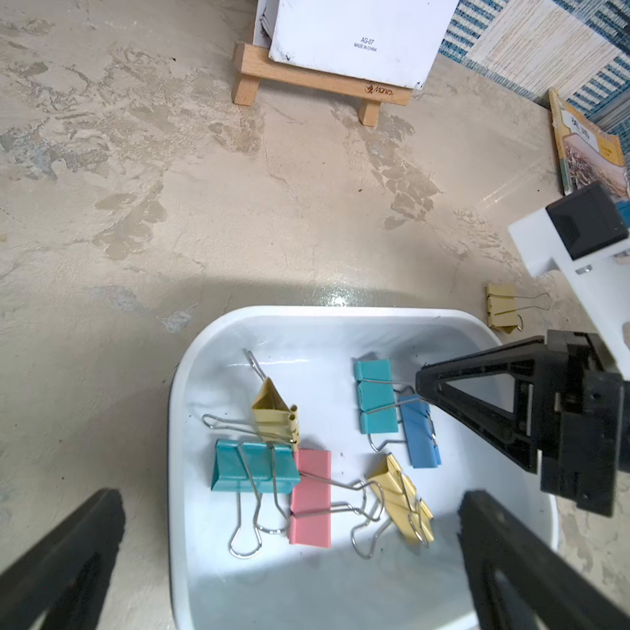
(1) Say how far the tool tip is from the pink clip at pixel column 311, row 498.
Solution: approx 0.141 m
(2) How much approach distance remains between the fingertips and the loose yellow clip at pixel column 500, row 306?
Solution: Looks like 0.287 m.
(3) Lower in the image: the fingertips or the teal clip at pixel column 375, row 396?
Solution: In the image, the fingertips appear lower than the teal clip at pixel column 375, row 396.
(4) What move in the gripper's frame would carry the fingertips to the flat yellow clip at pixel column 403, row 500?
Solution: Measured from the fingertips in the gripper frame, the flat yellow clip at pixel column 403, row 500 lies 0.074 m right, 0.130 m down and 0.095 m forward.
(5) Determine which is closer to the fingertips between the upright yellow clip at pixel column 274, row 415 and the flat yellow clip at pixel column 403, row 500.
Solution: The upright yellow clip.
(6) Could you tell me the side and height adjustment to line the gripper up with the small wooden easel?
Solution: I'd say 0.019 m right and 0.114 m up.
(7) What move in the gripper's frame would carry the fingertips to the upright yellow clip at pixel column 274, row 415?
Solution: Go 0.011 m left, 0.049 m down and 0.085 m forward.
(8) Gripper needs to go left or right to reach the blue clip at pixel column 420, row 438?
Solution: Should be right.
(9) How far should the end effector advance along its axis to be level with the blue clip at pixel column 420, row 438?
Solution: Roughly 0.138 m ahead of the tips.
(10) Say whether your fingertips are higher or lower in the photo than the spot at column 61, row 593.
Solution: The fingertips are higher in the photo.
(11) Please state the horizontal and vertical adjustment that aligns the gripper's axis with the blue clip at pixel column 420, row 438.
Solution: The sideways and vertical offset from the gripper's axis to the blue clip at pixel column 420, row 438 is 0.098 m right and 0.120 m down.
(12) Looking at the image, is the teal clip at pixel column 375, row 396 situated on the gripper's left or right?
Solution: Right, judging by the image.
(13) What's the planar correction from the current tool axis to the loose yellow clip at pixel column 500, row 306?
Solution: To line the gripper up with the loose yellow clip at pixel column 500, row 306 in its own frame, it should move 0.229 m right and 0.088 m down.
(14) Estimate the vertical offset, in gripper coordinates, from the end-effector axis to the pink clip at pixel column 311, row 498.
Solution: The gripper's vertical error to the pink clip at pixel column 311, row 498, expressed in its own frame, is 0.112 m down.
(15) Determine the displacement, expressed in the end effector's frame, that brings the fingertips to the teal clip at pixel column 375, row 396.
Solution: The TCP reaches the teal clip at pixel column 375, row 396 after a tool-frame translation of 0.061 m right, 0.089 m down and 0.147 m forward.
